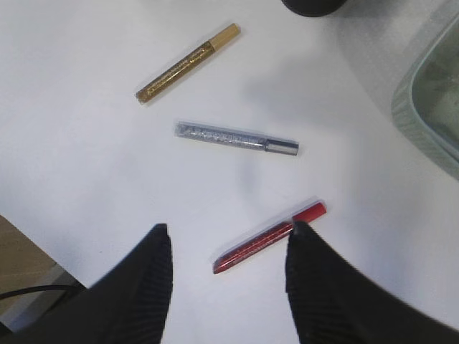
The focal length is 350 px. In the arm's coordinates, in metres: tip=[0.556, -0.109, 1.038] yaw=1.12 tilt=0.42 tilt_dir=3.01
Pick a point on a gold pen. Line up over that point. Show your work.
Gold pen: at (204, 50)
Spot straight below the gripper: (256, 174)
Error right in the image: about -0.053 m
Error up in the image: about 0.131 m
Image right, in the arm's axes = (cos(yaw), sin(yaw)) = (cos(1.12), sin(1.12)) = (0.436, 0.900)
Image up, in the arm's axes = (-sin(yaw), cos(yaw)) = (-0.900, 0.436)
Move = error right * image right + error up * image up = -0.053 * (0.436, 0.900) + 0.131 * (-0.900, 0.436) = (-0.141, 0.009) m
Target = tip + move = (0.556, -0.109) + (-0.141, 0.009) = (0.415, -0.100) m
Length of the move = sqrt((-0.141)^2 + 0.009^2) = 0.141 m
Lined up to begin with (within 0.02 m)? 0.141 >= 0.02, so no
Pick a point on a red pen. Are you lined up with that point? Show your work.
Red pen: at (271, 236)
Spot straight below the gripper: (256, 174)
Error right in the image: about 0.016 m
Error up in the image: about -0.060 m
Image right, in the arm's axes = (cos(yaw), sin(yaw)) = (cos(1.12), sin(1.12)) = (0.436, 0.900)
Image up, in the arm's axes = (-sin(yaw), cos(yaw)) = (-0.900, 0.436)
Move = error right * image right + error up * image up = 0.016 * (0.436, 0.900) + (-0.060) * (-0.900, 0.436) = (0.061, -0.012) m
Target = tip + move = (0.556, -0.109) + (0.061, -0.012) = (0.617, -0.121) m
Length of the move = sqrt(0.061^2 + (-0.012)^2) = 0.062 m
Lined up (within 0.02 m)? 0.062 >= 0.02, so no
